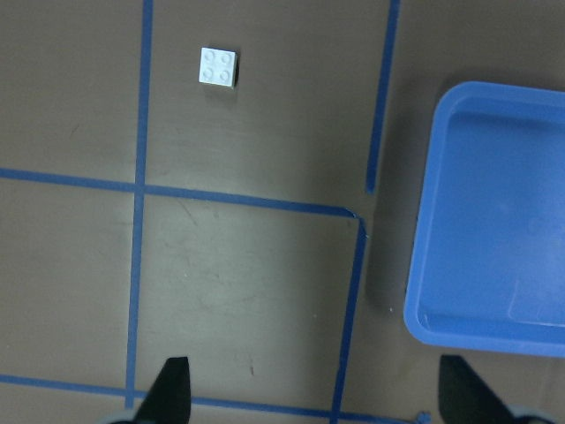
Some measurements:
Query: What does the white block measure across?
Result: I'd estimate 3.4 cm.
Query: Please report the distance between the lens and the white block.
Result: 40.0 cm or so.
